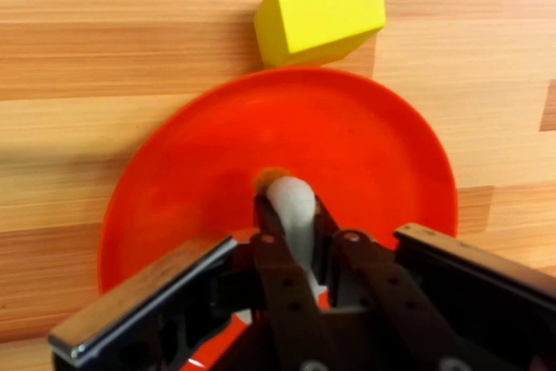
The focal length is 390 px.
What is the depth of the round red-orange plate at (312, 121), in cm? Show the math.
Actual size ≈ 15.9 cm
Edge pixels: (114, 191), (438, 142)
Size in pixels = √((438 − 114)² + (191 − 142)²) = 328 px
Distance from the camera = focal length × actual size / size in pixels = 390 × 15.9 / 328 = 18.9 cm
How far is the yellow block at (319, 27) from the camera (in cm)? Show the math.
Actual size ≈ 5.2 cm
Edge pixels: (255, 27), (382, 27)
Size in pixels = 382 − 255 = 127 px
Distance from the camera = focal length × actual size / size in pixels = 390 × 5.2 / 127 = 16.0 cm
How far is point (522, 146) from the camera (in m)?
0.226
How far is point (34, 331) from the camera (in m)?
0.200
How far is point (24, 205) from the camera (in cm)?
18.0
